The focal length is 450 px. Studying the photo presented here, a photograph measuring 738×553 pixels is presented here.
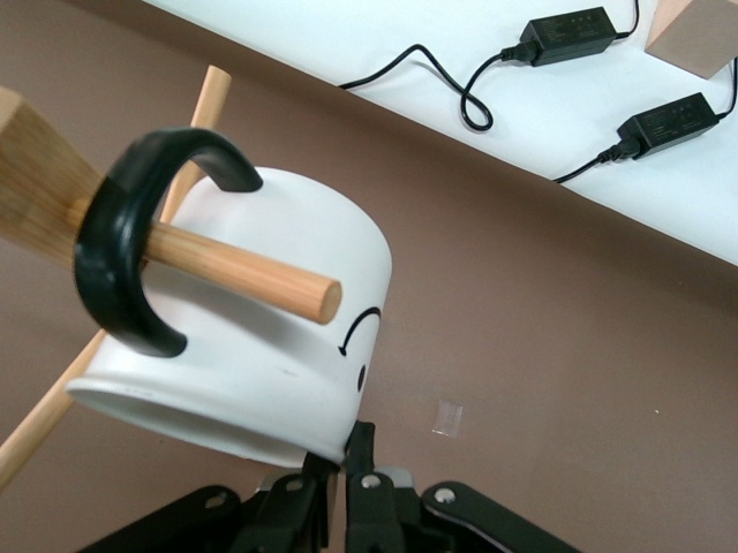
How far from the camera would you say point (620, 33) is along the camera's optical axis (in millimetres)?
560

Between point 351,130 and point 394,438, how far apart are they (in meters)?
0.315

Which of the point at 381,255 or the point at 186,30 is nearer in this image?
the point at 381,255

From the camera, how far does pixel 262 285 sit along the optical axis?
0.099 m

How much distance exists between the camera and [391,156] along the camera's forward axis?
0.475 meters

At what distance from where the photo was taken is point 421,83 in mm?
513

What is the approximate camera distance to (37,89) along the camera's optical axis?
440 mm

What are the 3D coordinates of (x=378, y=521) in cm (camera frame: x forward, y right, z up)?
(9.6, 0.1, -5.2)

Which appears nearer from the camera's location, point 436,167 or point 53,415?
point 53,415

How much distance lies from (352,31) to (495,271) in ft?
1.056

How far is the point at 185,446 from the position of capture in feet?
1.236

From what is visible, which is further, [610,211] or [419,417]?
[610,211]

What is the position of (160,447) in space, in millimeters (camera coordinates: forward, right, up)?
(374, -179, -140)

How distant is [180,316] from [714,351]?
54.6 centimetres

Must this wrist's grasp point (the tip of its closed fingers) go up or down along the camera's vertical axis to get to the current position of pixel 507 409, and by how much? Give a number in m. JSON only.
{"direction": "down", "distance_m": 0.060}

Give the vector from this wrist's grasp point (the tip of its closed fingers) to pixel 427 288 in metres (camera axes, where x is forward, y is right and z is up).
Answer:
(0.279, 0.064, 0.055)

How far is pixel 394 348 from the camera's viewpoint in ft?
1.388

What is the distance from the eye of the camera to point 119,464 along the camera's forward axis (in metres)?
0.366

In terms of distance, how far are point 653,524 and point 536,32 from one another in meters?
0.531

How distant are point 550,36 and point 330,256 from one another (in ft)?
1.690

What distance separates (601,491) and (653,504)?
0.174 ft

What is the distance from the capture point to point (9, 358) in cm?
37.5

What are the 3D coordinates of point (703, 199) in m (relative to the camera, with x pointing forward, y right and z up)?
(0.531, 0.397, 0.098)

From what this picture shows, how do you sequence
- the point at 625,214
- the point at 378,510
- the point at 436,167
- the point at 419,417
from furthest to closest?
1. the point at 625,214
2. the point at 436,167
3. the point at 419,417
4. the point at 378,510

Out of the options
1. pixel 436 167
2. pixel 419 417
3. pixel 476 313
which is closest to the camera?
pixel 419 417

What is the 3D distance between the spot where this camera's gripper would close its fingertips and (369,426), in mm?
16

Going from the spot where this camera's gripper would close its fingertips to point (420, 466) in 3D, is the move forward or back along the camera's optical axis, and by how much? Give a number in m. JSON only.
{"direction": "forward", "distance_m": 0.235}
